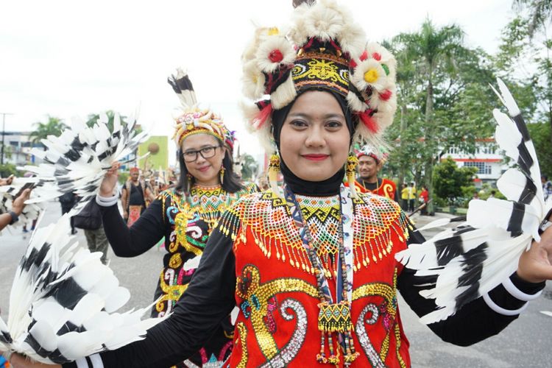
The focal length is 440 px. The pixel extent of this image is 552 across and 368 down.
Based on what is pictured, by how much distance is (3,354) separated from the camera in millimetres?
1143

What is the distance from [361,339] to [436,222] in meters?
0.44

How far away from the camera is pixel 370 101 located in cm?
165

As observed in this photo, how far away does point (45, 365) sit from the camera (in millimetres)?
1128

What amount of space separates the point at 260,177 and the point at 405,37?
9052 mm

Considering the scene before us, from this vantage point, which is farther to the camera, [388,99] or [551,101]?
[551,101]

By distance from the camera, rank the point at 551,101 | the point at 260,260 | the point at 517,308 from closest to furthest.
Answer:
the point at 517,308 → the point at 260,260 → the point at 551,101

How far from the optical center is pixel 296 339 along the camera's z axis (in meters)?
1.35

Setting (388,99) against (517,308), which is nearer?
(517,308)

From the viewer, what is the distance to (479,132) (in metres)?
17.3

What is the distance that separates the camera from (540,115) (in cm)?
1677

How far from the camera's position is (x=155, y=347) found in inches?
54.0

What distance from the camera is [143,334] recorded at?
128 centimetres

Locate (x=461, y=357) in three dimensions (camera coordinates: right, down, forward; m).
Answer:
(1.82, 1.70, 4.26)

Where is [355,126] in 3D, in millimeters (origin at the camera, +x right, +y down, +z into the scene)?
(316, -231, 1738)

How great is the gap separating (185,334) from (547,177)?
2119cm

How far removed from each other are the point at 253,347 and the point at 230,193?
72.7 inches

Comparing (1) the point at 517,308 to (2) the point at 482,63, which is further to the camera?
(2) the point at 482,63

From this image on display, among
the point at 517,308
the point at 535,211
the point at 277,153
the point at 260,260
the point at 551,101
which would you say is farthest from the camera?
the point at 551,101

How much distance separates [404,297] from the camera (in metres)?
1.57

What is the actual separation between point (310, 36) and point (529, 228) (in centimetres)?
98

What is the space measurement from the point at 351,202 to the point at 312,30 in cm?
65

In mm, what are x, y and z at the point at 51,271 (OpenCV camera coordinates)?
(-604, 236, 1169)
